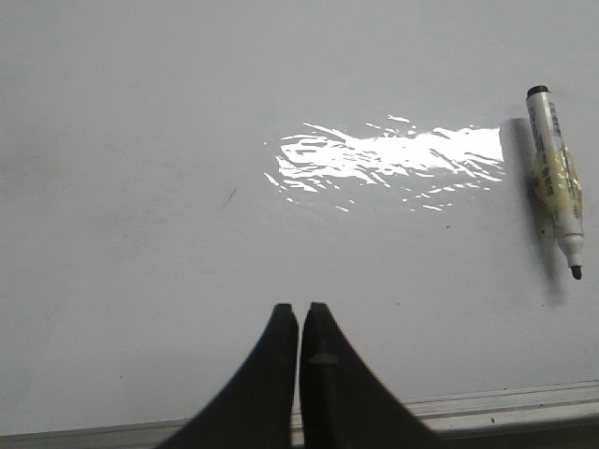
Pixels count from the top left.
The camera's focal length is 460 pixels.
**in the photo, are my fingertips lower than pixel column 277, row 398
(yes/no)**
No

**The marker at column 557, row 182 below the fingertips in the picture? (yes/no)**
No

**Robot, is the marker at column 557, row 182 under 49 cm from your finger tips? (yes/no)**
Yes

